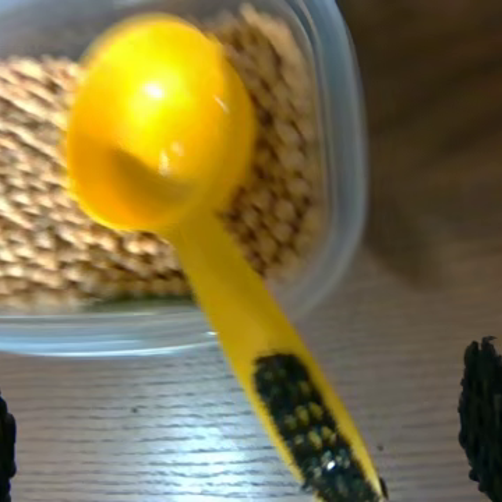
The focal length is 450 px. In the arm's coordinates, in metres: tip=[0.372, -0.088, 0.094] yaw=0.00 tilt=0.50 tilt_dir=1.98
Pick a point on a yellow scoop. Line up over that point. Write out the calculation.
Yellow scoop: at (162, 124)
Going straight down, the gripper lands at: (237, 386)
Offset right in the image ≈ -0.032 m
Offset up in the image ≈ 0.080 m
Image right, in the arm's axes = (cos(yaw), sin(yaw)) = (cos(0.00), sin(0.00)) = (1.000, 0.000)
Image up, in the arm's axes = (-sin(yaw), cos(yaw)) = (0.000, 1.000)
Move = offset right × image right + offset up × image up = -0.032 × (1.000, 0.000) + 0.080 × (0.000, 1.000) = (-0.032, 0.080) m
New position = tip + move = (0.372, -0.088) + (-0.032, 0.080) = (0.340, -0.008) m
Length of the move = √((-0.032)² + 0.080²) = 0.086 m
Lined up before the move (within 0.02 m)? 0.086 ≥ 0.02, so no
